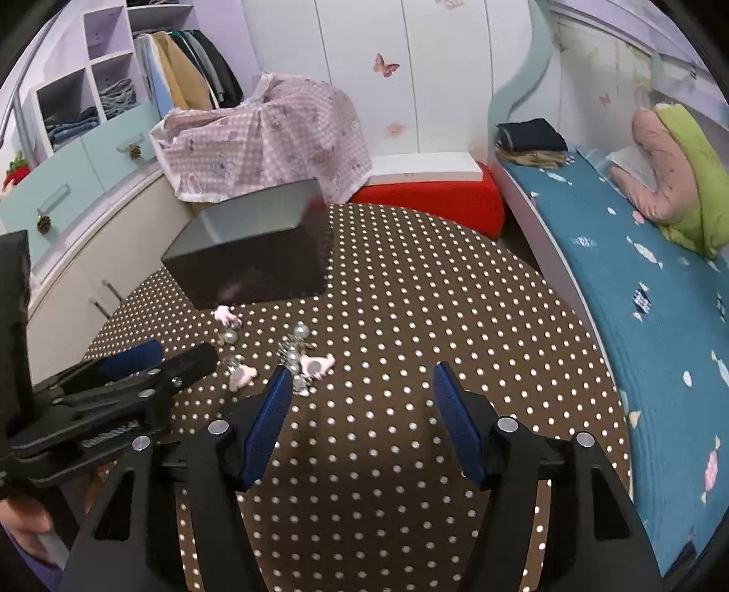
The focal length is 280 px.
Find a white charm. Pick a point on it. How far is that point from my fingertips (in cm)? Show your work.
Where the fingertips would meet: at (361, 381), depth ≈ 12.9 cm
White charm: at (315, 366), depth ≈ 18.1 cm
Ahead = object depth - fingertip depth = 18.1 - 12.9 = 5.2 cm
Right of the fingertips ≈ -3.0 cm
Down from the fingertips ≈ 0.5 cm
Distance = √(ahead² + right² + down²) = √(5.2² + (-3.0)² + 0.5²) = 6.0 cm
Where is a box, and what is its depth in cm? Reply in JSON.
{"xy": [262, 245], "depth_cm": 19.8}
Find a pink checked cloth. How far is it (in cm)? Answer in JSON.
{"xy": [297, 128], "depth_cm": 75.6}
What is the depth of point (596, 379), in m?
0.135
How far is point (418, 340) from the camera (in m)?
0.190
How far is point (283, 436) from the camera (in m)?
0.157
